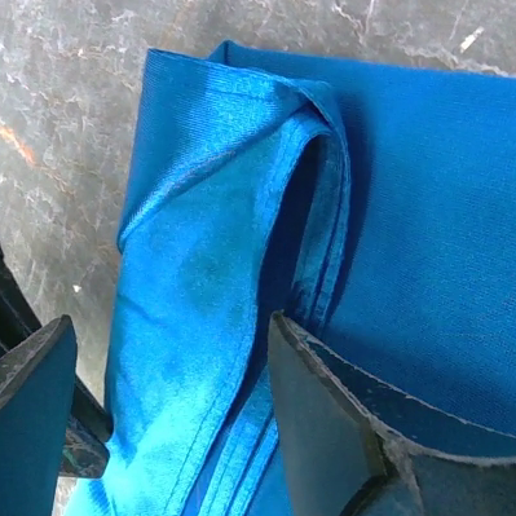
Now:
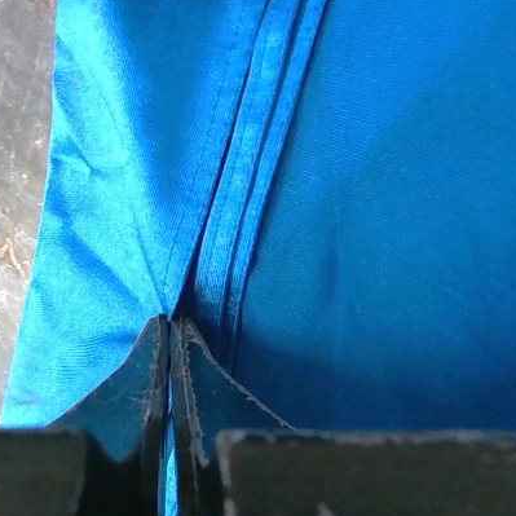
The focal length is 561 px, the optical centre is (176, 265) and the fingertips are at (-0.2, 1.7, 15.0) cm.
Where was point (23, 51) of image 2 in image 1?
[104, 317]
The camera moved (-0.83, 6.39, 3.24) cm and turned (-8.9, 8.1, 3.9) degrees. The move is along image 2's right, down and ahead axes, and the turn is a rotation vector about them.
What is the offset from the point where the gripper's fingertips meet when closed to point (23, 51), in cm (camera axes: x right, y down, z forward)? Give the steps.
Match in image 1: (104, 317)
Lens distortion: small
With the camera's turn undone = (104, 317) rotated by (8.9, -8.1, -3.9) degrees = (22, 237)
Disparity in y = 237 − 51 = 186 px
Pixels from centre = 237 − 265 = -28 px
Depth = (focal length × move down − pixels from centre × move ahead) / disparity = (561 × 6.39 − (-28) × 3.24) / 186 = (3584.79 − (-90.72)) / 186 = 3675.51 / 186 = 19.8 cm
Right of the camera = (x − centre x) × depth / focal length = (23 − 176) × 19.8 / 561 = -5.4 cm
Down from the camera = (y − centre y) × depth / focal length = (51 − 265) × 19.8 / 561 = -7.6 cm
Offset = (right, down, depth) − fingertips = (-5.4, -7.6, 19.8) − (-0.2, 1.7, 15.0) = (-5.2, -9.3, 4.8) cm
Would closing now pinch that exact spot? no
